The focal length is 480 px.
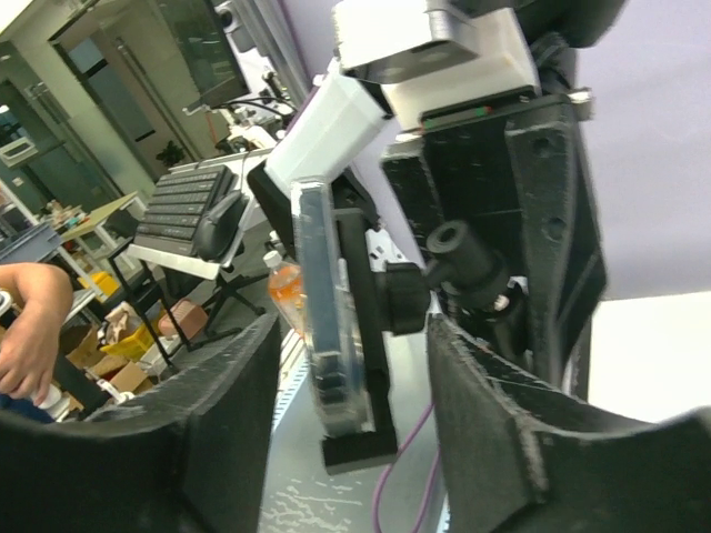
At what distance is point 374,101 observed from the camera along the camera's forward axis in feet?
1.092

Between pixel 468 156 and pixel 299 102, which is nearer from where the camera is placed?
pixel 468 156

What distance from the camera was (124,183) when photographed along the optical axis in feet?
17.241

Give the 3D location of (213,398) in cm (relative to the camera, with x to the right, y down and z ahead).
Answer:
(-2.4, 2.3, 8.2)

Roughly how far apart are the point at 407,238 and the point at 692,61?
1.366 ft

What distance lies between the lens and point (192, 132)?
5.110 metres

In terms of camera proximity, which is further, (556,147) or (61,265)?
(61,265)

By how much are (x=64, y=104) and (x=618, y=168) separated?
560.5 centimetres

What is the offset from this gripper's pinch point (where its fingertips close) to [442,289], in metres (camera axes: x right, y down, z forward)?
(0.040, -0.007, 0.065)

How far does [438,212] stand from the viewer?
0.687 feet

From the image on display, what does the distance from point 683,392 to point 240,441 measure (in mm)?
601

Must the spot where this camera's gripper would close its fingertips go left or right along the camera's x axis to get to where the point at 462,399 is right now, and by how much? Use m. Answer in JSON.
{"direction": "right", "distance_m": 0.021}

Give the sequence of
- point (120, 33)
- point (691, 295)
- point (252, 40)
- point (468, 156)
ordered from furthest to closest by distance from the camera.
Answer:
point (120, 33), point (252, 40), point (691, 295), point (468, 156)

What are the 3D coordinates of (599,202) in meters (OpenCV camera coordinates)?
(0.345, -0.091, 0.674)

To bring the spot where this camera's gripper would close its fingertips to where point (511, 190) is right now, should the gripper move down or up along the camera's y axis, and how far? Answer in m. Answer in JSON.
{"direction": "up", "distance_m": 0.050}

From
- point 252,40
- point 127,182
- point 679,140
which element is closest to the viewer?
point 679,140

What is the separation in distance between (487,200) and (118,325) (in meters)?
3.289

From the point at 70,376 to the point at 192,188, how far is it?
47.2cm

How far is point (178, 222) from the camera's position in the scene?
0.753 metres

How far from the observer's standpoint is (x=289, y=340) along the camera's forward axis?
3.326ft

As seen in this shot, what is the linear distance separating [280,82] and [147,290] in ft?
7.528

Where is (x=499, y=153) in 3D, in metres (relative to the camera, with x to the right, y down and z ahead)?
(0.059, -0.046, 0.195)

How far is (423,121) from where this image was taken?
208mm

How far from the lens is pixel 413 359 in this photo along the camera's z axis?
79.1cm

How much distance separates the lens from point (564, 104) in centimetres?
17.2

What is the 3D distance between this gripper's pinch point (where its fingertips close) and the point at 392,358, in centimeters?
68.4

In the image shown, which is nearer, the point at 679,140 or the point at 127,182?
the point at 679,140
